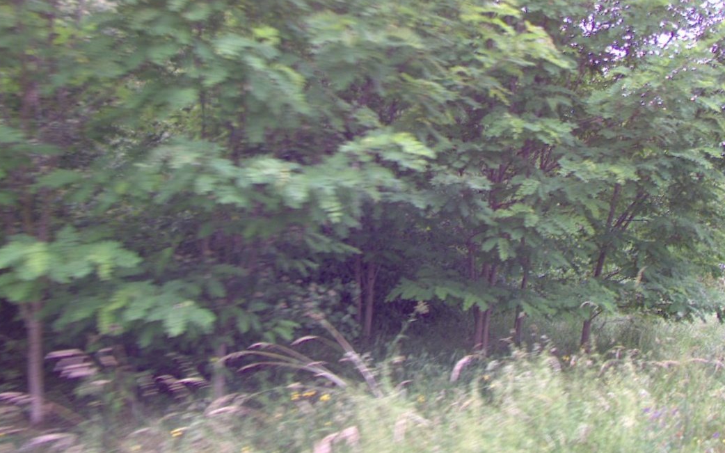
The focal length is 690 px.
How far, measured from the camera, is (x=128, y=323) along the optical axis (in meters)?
3.40

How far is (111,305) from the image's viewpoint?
10.9ft

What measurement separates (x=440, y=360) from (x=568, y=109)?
264cm

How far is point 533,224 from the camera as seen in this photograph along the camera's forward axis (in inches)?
217

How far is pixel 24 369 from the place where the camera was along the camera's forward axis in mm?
5393

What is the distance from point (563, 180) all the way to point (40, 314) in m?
4.00

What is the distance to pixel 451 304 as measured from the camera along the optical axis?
6.28 metres

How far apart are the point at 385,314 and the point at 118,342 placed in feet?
19.4

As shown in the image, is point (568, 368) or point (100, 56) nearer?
point (100, 56)

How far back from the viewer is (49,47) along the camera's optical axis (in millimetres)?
2975

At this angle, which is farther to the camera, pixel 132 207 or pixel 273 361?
pixel 273 361

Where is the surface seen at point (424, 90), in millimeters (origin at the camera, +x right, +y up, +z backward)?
(337, 720, -3903)

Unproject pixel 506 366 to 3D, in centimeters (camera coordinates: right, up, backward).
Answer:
(142, -135, -697)

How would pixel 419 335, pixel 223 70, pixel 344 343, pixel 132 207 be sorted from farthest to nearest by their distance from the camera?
pixel 419 335 > pixel 344 343 > pixel 132 207 > pixel 223 70

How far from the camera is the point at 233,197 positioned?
10.3ft

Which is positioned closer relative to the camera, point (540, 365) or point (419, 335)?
point (540, 365)

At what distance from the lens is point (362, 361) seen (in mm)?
6805

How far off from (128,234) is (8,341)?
45.5 inches

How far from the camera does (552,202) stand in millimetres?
5864

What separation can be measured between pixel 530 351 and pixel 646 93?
3923mm

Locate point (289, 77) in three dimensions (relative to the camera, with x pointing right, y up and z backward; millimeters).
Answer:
(-342, 660, -3207)

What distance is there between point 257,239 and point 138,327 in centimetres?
101

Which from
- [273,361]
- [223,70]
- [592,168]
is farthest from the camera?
[273,361]
